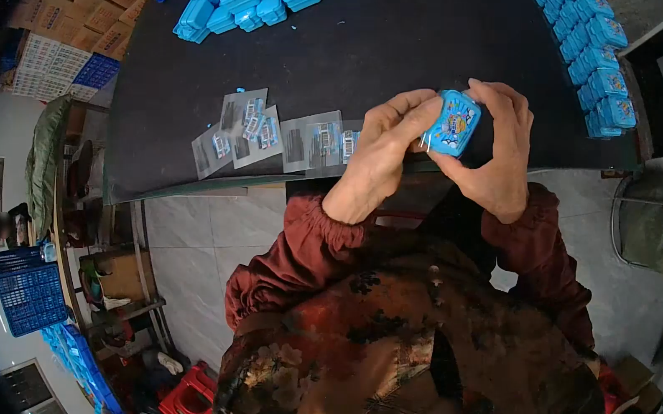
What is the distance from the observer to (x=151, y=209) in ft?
4.466

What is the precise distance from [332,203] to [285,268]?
9.4cm

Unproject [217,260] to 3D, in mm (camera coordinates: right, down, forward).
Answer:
(-598, 276, 1229)

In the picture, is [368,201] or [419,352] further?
[368,201]

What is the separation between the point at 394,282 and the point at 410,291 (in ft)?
0.061

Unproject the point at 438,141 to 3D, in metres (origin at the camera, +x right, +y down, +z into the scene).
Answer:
(0.095, -0.059, 0.210)

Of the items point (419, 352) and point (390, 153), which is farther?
point (390, 153)

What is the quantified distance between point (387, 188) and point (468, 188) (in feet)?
0.249

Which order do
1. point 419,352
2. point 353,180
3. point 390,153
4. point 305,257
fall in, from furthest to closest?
point 305,257, point 353,180, point 390,153, point 419,352

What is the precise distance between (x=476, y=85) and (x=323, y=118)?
8.04 inches

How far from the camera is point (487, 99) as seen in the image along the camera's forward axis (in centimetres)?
16.0

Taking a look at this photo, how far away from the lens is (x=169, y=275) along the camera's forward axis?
135.2 centimetres

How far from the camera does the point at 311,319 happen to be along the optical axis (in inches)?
8.42

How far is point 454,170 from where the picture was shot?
213 mm

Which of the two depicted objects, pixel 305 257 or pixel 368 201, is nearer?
pixel 368 201

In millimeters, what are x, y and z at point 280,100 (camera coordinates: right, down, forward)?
(-76, -152, 340)

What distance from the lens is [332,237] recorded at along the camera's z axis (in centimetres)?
25.4

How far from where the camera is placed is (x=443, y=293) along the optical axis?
0.754 ft

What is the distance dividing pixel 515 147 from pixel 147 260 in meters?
1.941

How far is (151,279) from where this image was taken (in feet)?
4.579

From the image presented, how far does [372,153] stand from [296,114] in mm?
174

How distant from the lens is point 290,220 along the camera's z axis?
0.273 m

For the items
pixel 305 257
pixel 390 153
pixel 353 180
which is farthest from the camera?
pixel 305 257
